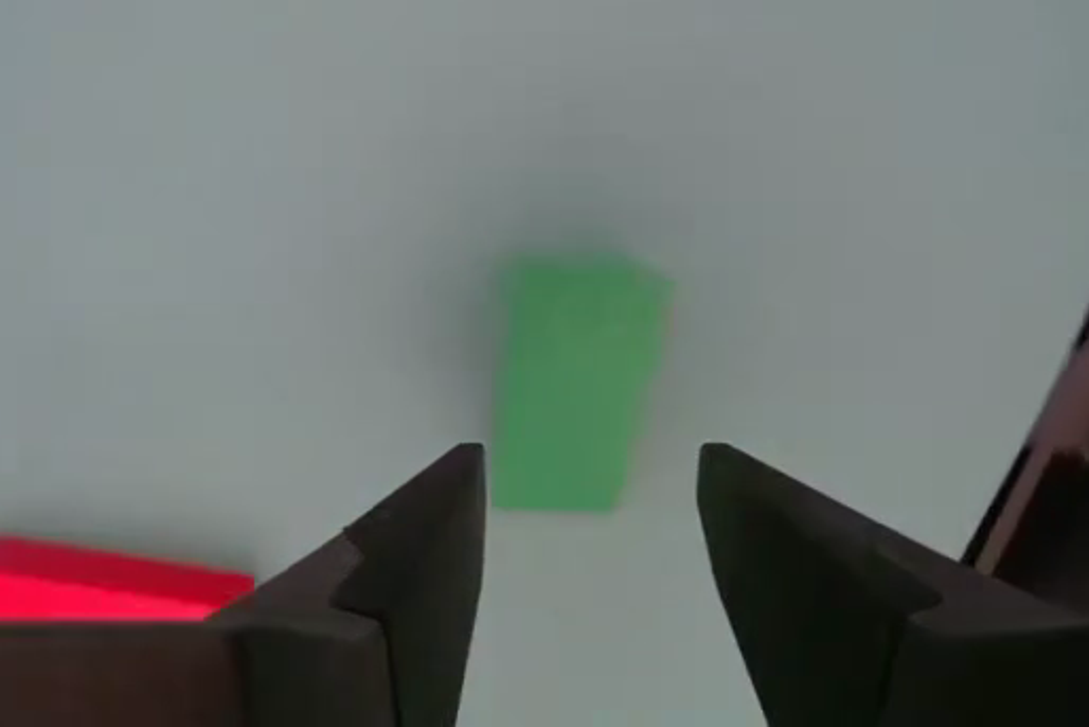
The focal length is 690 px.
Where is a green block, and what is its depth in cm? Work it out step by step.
Position in the image: (583, 302)
Opposite edges: (567, 509), (591, 258)
Apparent size = √((591 − 567)² + (509 − 258)²) = 252 px
Real size ≈ 5.9 cm
Depth = focal length × real size / apparent size = 690 × 5.9 / 252 = 16.2 cm
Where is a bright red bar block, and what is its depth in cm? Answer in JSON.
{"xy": [20, 579], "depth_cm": 14.9}
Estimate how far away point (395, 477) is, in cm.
16.1
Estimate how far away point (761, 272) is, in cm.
15.7
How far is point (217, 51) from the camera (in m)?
0.134
